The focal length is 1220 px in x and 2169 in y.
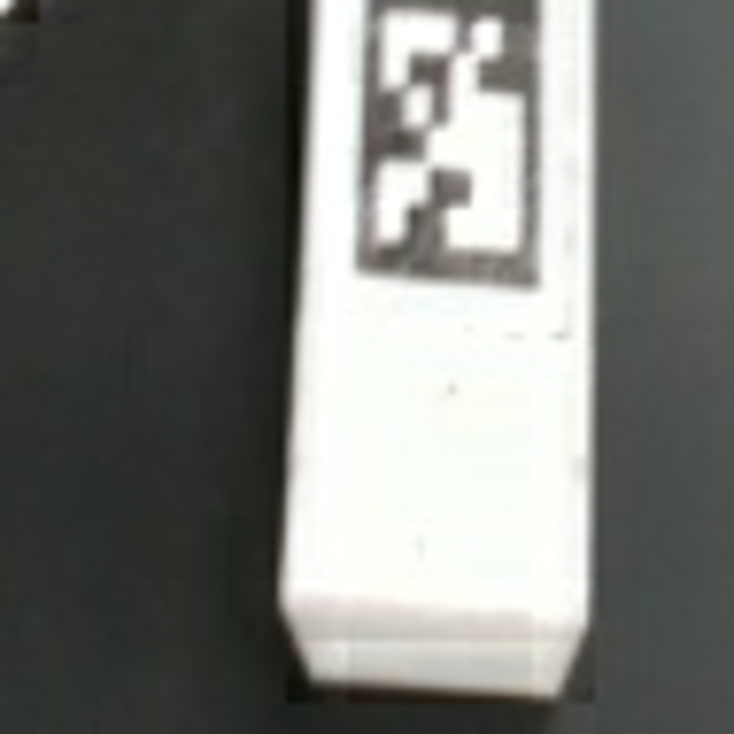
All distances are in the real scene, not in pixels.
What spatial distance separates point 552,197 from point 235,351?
0.158 ft

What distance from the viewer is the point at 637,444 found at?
0.504 ft

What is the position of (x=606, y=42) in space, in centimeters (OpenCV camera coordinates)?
(3.2, -2.5, 16.2)

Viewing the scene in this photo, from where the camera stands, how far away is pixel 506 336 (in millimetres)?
126

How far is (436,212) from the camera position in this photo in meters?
0.129

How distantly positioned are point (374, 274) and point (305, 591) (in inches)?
0.77

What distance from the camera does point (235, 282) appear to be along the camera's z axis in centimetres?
16.1

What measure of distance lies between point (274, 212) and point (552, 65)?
0.148ft

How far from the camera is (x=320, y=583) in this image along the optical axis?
12.3 cm

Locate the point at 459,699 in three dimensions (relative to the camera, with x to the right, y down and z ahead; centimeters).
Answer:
(1.1, 2.3, 15.1)

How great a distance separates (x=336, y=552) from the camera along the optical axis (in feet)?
0.405

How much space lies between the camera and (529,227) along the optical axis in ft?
0.419

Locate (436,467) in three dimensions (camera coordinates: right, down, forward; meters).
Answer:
(0.007, 0.006, 0.124)

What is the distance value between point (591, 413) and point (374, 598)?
0.044 meters

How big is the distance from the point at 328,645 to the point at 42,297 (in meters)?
0.052

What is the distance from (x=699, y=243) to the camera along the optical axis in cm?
15.7

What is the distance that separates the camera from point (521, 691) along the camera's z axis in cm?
14.6
